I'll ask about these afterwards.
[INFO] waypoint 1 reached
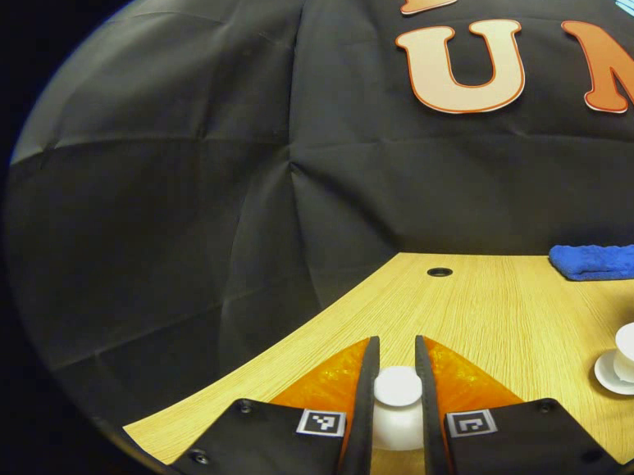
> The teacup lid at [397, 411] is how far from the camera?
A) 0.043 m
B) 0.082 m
B) 0.082 m
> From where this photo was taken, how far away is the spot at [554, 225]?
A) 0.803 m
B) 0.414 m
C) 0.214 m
B) 0.414 m
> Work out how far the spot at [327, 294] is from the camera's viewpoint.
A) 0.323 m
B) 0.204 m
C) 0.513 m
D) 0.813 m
D) 0.813 m
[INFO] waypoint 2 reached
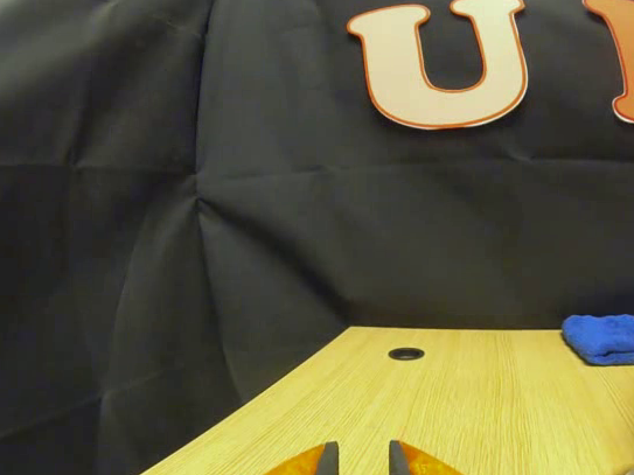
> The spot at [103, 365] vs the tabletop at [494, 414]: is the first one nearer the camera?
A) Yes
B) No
B) No
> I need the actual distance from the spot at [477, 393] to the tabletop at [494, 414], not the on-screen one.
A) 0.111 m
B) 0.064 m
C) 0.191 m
B) 0.064 m
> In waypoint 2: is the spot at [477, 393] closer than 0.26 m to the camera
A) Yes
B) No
B) No
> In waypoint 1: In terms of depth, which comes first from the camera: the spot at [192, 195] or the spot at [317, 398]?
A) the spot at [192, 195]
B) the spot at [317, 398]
B) the spot at [317, 398]
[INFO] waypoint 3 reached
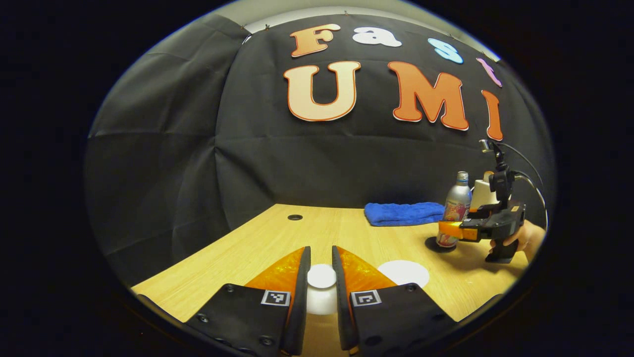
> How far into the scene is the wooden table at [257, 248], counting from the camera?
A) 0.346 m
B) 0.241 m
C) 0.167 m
A) 0.346 m
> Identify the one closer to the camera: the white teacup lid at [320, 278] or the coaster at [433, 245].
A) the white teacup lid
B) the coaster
A) the white teacup lid
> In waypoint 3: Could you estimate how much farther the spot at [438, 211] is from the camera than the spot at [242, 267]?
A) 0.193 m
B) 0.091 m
A) 0.193 m
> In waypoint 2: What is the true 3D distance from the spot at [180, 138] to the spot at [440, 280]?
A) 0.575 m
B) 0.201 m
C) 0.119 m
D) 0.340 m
A) 0.575 m
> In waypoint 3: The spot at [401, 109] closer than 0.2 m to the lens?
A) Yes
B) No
B) No
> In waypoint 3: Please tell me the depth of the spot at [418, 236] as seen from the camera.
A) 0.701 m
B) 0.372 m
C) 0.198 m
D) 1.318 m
B) 0.372 m
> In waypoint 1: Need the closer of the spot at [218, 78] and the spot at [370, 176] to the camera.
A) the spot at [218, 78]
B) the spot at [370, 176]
A) the spot at [218, 78]
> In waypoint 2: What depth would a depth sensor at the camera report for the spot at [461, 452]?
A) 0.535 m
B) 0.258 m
B) 0.258 m
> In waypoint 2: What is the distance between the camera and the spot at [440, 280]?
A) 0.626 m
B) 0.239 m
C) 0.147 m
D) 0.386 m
A) 0.626 m
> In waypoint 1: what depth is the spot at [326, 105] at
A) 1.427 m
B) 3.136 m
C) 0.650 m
C) 0.650 m
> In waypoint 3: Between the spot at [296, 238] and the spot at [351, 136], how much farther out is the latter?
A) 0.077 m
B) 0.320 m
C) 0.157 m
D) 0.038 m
C) 0.157 m
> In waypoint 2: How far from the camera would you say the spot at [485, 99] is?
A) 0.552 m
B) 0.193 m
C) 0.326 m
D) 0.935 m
A) 0.552 m
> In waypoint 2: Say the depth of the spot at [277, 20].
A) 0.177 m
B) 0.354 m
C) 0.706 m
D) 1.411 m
C) 0.706 m
